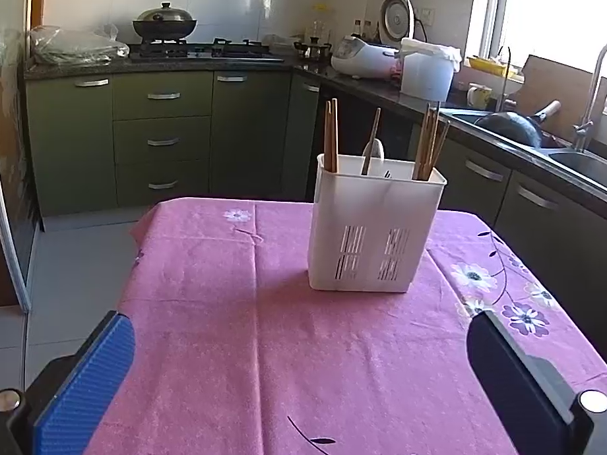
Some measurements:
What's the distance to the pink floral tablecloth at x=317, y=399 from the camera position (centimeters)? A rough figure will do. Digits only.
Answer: 34
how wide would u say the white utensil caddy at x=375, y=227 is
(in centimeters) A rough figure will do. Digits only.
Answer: 14
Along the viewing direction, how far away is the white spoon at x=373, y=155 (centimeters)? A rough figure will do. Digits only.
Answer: 48
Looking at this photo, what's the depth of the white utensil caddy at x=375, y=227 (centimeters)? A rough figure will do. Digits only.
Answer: 45
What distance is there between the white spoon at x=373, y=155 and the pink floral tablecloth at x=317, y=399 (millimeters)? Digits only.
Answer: 285
